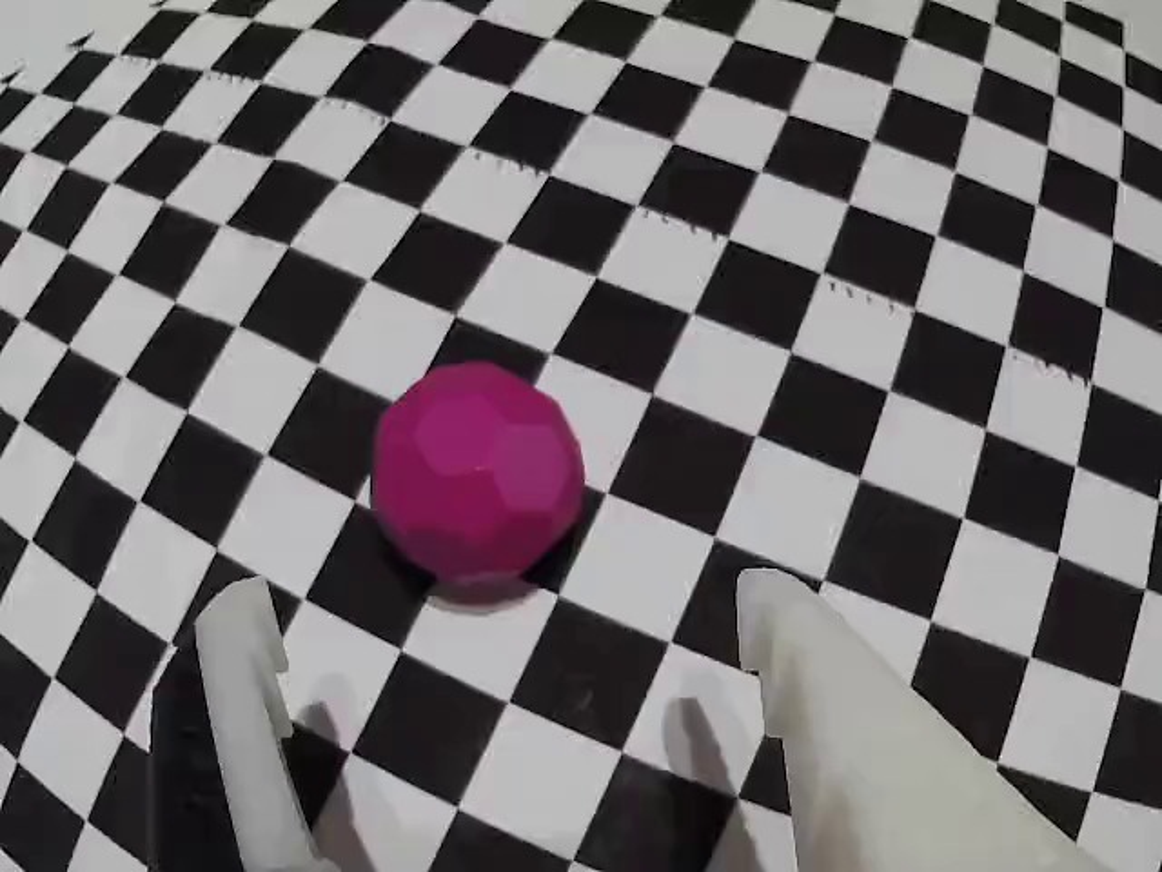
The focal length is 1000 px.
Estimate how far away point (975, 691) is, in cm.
15.7
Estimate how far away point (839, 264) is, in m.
0.194
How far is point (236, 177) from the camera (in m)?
0.199
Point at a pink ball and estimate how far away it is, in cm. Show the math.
Location: (478, 476)
Edges: (398, 545), (551, 400)
Size in pixels = √((551 − 398)² + (545 − 400)²) = 211 px
Physical size ≈ 3.2 cm
Distance = focal length × physical size / size in pixels = 1000 × 3.2 / 211 = 15.2 cm
